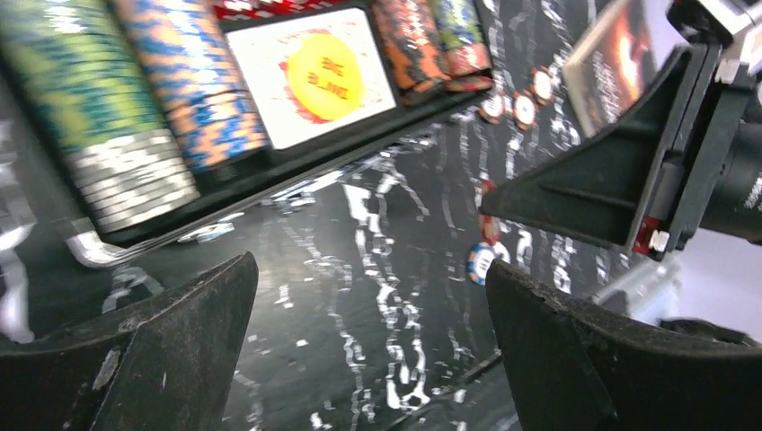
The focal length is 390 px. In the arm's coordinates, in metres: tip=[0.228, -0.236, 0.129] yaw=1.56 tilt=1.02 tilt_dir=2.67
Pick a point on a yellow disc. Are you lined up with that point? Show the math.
Yellow disc: pixel (323, 67)
Where the gripper would land if lowered straight down: (260, 246)
Offset right in the image ≈ 0.022 m
Offset up in the image ≈ 0.104 m
Image right, in the arm's axes = (cos(yaw), sin(yaw)) = (cos(1.56), sin(1.56)) = (0.011, 1.000)
Image up, in the arm's axes = (-sin(yaw), cos(yaw)) = (-1.000, 0.011)
Move = offset right × image right + offset up × image up = 0.022 × (0.011, 1.000) + 0.104 × (-1.000, 0.011) = (-0.104, 0.023) m
New position = tip + move = (0.228, -0.236) + (-0.104, 0.023) = (0.124, -0.213) m
Length of the move = √((-0.104)² + 0.023²) = 0.107 m
Lined up (within 0.02 m)? 0.107 ≥ 0.02, so no
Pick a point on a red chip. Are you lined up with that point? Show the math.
Red chip: pixel (488, 233)
Where the gripper would land if lowered straight down: (260, 246)
Offset right in the image ≈ 0.217 m
Offset up in the image ≈ 0.002 m
Image right, in the arm's axes = (cos(yaw), sin(yaw)) = (cos(1.56), sin(1.56)) = (0.011, 1.000)
Image up, in the arm's axes = (-sin(yaw), cos(yaw)) = (-1.000, 0.011)
Move = offset right × image right + offset up × image up = 0.217 × (0.011, 1.000) + 0.002 × (-1.000, 0.011) = (0.000, 0.217) m
New position = tip + move = (0.228, -0.236) + (0.000, 0.217) = (0.228, -0.019) m
Length of the move = √(0.000² + 0.217²) = 0.217 m
Lined up (within 0.02 m)? 0.217 ≥ 0.02, so no
